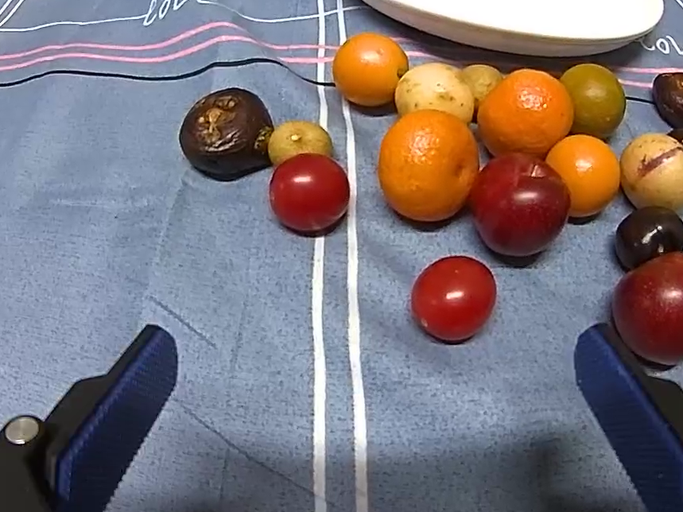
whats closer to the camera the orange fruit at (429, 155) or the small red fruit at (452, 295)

That would be the small red fruit.

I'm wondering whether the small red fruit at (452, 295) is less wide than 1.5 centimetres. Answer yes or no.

No.

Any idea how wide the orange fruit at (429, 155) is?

3.8 centimetres or so.

